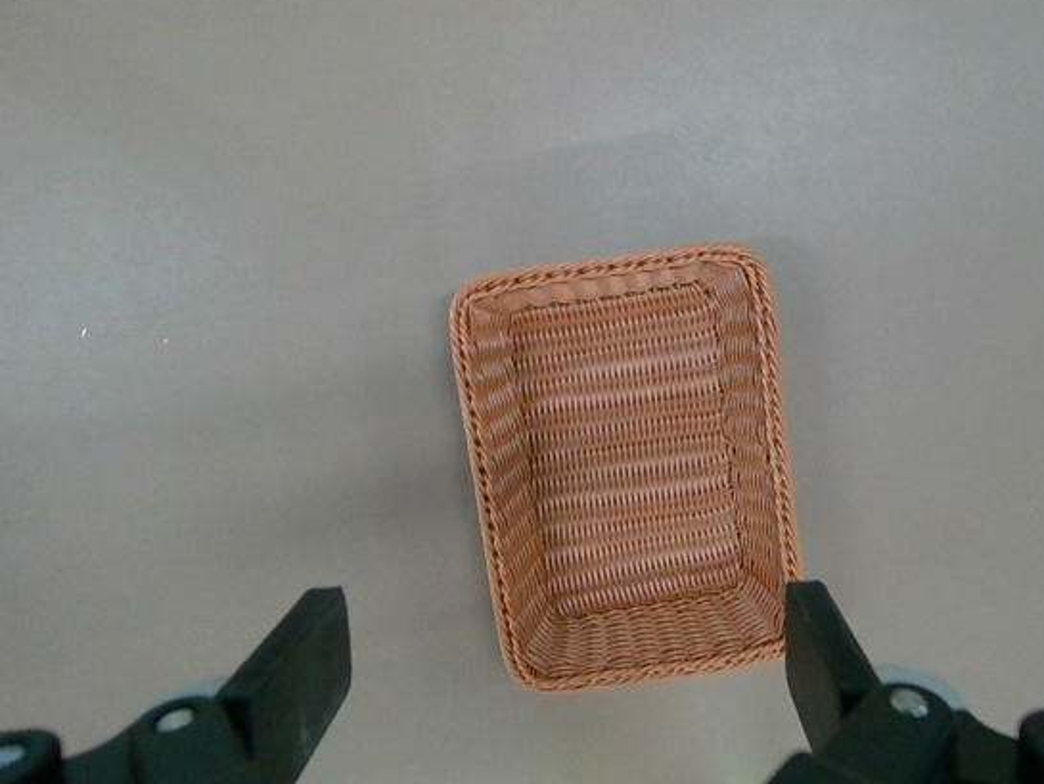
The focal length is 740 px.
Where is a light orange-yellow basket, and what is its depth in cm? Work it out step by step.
Pixel: (619, 376)
Opposite edges: (604, 260), (660, 678)
Size in the image = sqrt((660 - 604)^2 + (678 - 260)^2) = 422 px
True size ≈ 33.5 cm
Distance = focal length * true size / size in the image = 740 * 33.5 / 422 = 58.7 cm
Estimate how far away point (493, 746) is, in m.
0.658
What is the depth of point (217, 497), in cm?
63.1
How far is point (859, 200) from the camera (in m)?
0.606
